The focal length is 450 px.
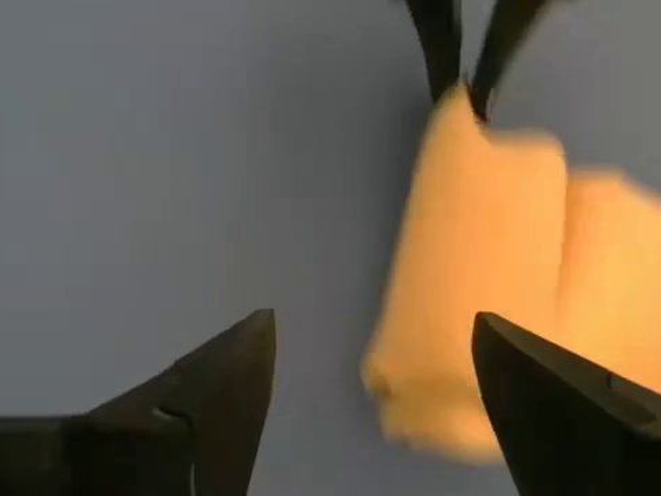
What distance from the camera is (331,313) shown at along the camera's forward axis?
193 millimetres

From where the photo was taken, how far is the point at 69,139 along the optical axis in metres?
0.211

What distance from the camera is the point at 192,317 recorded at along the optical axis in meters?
0.190

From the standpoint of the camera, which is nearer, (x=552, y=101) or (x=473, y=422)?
(x=473, y=422)

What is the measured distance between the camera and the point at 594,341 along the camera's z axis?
0.186 metres

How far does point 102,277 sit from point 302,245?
0.087 metres

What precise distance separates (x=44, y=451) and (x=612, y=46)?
30.1 centimetres

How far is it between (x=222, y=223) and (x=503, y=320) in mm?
138

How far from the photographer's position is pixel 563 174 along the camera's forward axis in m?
0.191

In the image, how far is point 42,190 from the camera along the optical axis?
20.3cm

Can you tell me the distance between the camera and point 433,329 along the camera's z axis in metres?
0.168

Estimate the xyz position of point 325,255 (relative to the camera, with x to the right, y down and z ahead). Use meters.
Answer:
(-0.002, 0.003, 0.200)

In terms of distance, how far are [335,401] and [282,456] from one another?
1.16 inches

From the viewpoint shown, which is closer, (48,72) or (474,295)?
(474,295)

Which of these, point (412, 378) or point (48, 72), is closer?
point (412, 378)

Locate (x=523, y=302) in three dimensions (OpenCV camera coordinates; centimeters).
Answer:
(7.9, 2.2, 17.9)

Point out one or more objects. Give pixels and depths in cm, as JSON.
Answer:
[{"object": "towel", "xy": [484, 234], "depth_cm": 17.7}]

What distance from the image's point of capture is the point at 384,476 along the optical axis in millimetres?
175
